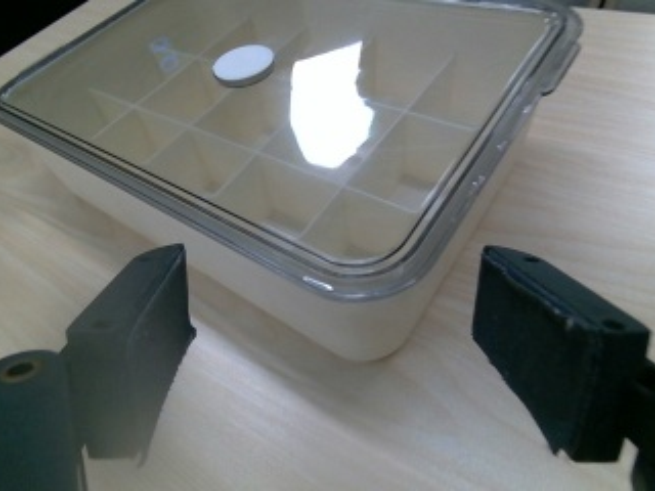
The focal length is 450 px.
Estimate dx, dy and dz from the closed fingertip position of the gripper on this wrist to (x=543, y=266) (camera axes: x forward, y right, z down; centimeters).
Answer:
(-2.3, 4.2, -0.2)

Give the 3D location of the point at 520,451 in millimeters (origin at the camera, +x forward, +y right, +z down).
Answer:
(185, 78, 83)

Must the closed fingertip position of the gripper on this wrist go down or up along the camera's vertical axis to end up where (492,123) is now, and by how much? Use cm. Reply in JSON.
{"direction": "up", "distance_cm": 5.6}

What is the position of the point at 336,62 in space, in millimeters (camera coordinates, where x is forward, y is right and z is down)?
(321, 6, -132)

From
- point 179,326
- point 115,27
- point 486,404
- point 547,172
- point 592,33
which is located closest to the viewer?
point 179,326

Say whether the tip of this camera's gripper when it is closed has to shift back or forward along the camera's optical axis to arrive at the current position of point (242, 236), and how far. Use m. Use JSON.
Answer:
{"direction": "forward", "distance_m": 0.053}

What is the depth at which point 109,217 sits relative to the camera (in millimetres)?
300

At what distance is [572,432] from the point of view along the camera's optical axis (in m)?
0.074

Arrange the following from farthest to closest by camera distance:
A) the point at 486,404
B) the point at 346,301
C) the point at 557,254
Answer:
the point at 557,254 → the point at 486,404 → the point at 346,301

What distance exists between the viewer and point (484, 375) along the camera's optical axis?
0.206m

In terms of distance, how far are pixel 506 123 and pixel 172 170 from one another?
188mm

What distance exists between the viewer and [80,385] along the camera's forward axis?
0.065 metres

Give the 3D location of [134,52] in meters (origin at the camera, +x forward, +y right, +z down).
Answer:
(0.327, -0.148, -0.148)

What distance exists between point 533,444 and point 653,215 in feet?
0.479

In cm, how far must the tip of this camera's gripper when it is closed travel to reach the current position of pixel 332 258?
4.1

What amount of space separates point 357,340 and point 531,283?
0.117 meters

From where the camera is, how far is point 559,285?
0.082m

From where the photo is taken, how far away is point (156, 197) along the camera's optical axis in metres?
0.184

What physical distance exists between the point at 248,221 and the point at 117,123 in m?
0.182

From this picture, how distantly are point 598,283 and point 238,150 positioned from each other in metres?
0.200

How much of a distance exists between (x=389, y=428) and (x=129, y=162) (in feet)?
0.548

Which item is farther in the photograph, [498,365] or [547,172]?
[547,172]

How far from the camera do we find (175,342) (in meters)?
0.085

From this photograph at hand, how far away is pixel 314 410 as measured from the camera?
20.4 centimetres

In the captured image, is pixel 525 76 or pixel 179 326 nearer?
pixel 179 326

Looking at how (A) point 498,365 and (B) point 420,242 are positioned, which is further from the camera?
(B) point 420,242

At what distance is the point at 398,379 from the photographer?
20.9 centimetres
